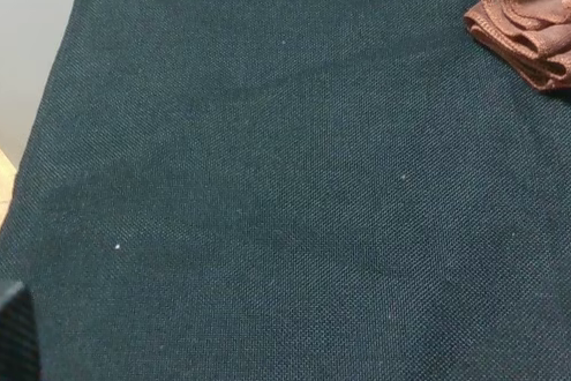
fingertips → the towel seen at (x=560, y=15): 34.7 cm
